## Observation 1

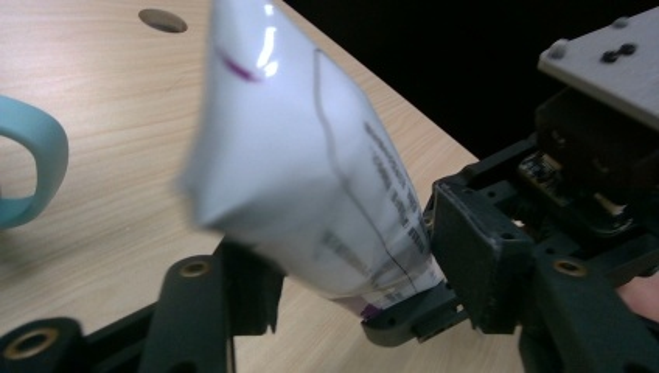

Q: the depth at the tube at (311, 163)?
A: 78 mm.
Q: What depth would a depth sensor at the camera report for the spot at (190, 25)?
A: 399 mm.
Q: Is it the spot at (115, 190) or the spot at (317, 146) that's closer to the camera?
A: The spot at (317, 146).
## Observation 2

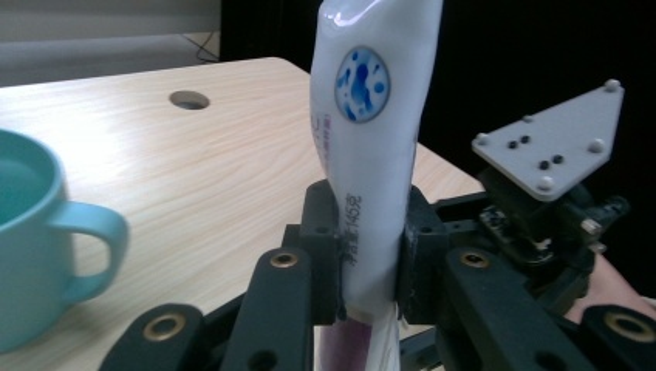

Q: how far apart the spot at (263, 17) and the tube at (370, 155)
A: 1446 mm.
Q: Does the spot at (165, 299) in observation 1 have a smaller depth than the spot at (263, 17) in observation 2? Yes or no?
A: Yes.
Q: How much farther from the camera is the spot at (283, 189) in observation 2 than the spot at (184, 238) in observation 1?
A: 142 mm.
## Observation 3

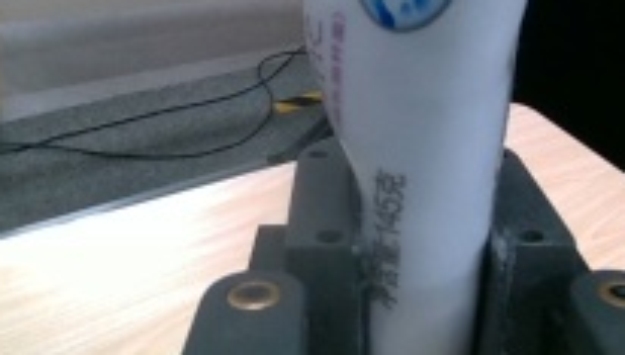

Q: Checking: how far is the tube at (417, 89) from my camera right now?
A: 71 mm.
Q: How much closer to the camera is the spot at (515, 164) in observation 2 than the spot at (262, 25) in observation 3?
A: 1964 mm.
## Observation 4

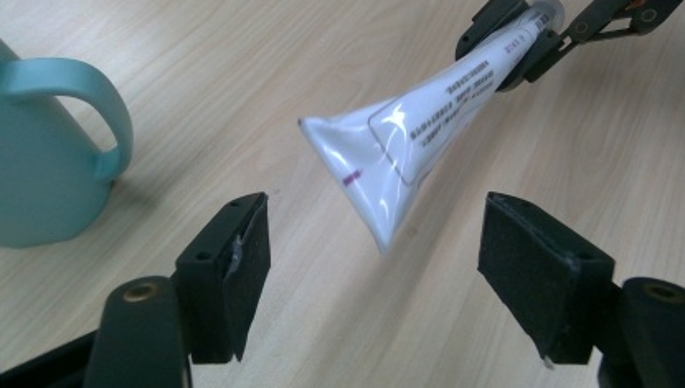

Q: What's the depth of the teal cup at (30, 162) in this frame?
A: 151 mm.
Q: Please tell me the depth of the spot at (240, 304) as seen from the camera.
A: 79 mm.
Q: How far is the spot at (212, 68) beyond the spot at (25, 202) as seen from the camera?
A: 97 mm.
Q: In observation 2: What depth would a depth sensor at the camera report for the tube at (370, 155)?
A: 73 mm.
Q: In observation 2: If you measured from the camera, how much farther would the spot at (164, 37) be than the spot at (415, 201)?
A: 1950 mm.
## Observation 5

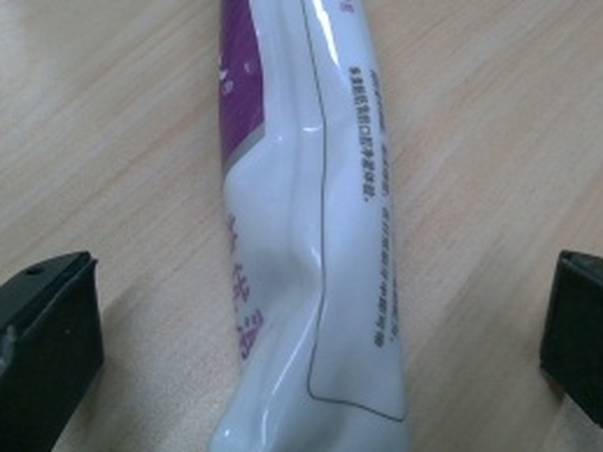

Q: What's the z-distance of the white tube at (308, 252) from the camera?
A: 82 mm.
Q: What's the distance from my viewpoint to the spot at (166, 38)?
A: 142 mm.
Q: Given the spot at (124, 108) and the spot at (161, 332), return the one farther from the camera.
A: The spot at (124, 108).
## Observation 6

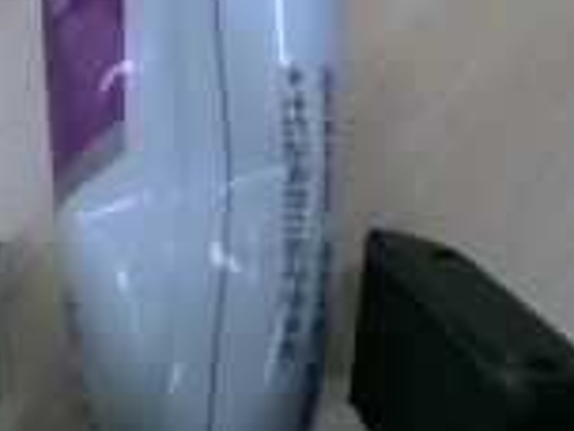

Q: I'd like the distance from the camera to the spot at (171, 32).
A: 89 mm.
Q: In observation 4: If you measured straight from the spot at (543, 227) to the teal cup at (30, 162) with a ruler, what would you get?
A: 193 mm.
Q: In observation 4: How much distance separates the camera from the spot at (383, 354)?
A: 185 mm.
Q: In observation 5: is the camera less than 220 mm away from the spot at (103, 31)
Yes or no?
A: Yes.
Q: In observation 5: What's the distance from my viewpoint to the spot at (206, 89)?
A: 133 mm.
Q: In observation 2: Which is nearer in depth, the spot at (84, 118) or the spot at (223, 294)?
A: The spot at (223, 294).
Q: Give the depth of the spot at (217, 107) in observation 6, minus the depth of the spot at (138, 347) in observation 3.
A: -267 mm.
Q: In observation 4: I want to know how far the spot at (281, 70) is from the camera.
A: 259 mm.
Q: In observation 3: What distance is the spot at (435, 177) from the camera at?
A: 75 mm.
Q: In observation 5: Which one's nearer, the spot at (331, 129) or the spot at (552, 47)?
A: The spot at (331, 129).
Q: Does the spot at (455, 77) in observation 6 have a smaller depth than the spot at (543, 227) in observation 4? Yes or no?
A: No.
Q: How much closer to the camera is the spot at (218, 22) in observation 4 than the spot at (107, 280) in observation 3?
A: 109 mm.
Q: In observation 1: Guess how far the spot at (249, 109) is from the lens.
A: 73 mm.
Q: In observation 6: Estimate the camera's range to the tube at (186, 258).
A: 88 mm.
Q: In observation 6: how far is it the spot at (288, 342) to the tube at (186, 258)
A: 14 mm.
